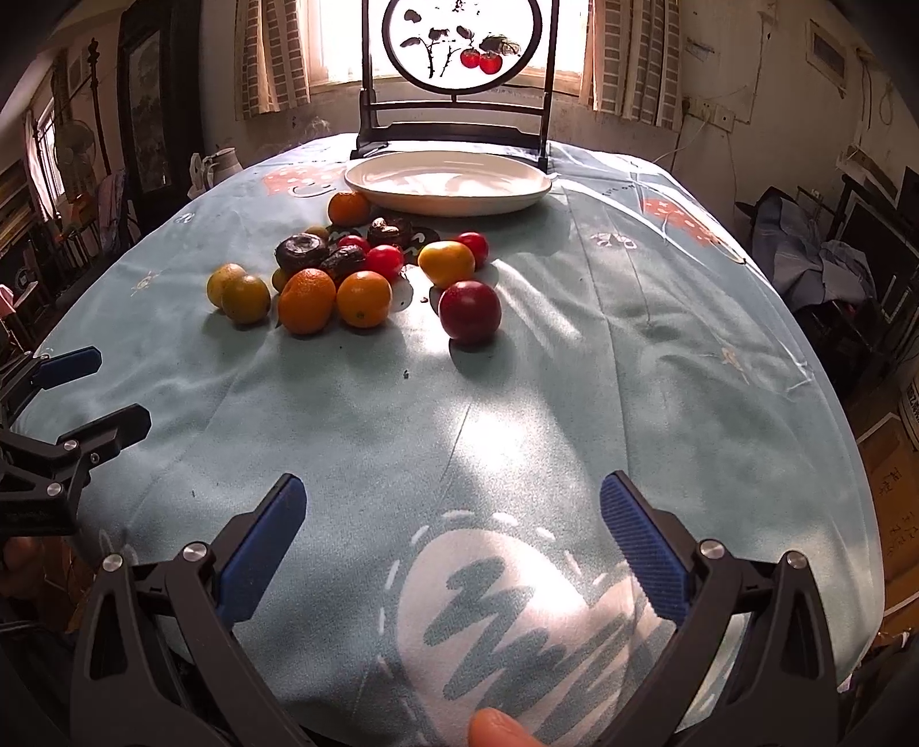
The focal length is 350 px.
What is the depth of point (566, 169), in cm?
51.3
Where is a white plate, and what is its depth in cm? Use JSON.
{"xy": [423, 183], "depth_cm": 42.4}
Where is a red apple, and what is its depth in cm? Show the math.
Location: (470, 307)
Opposite edges: (469, 280), (469, 344)
Size in the image = 344 − 280 = 64 px
Real size ≈ 3.9 cm
Depth = focal length × real size ÷ size in the image = 350 × 3.9 ÷ 64 = 21.3 cm
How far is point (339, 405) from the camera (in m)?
0.188
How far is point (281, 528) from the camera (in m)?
0.089
